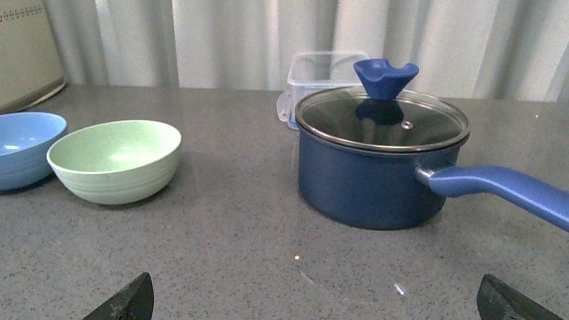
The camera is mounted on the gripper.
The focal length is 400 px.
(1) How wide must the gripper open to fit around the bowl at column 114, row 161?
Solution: about 12.3 centimetres
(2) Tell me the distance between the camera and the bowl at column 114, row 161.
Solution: about 46.3 centimetres
